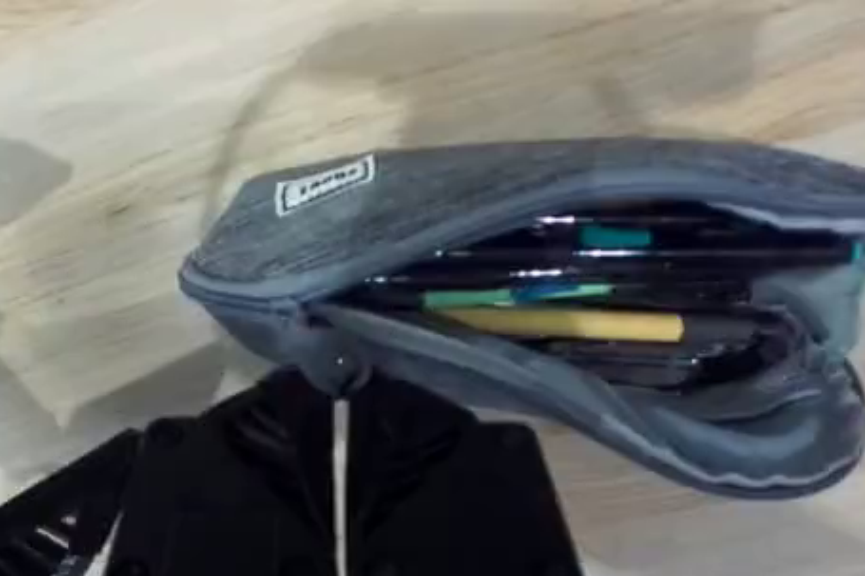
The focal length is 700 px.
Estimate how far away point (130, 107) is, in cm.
29.0
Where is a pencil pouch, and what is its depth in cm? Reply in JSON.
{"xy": [324, 225], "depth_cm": 22.3}
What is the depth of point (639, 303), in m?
0.25
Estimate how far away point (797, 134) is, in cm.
25.9
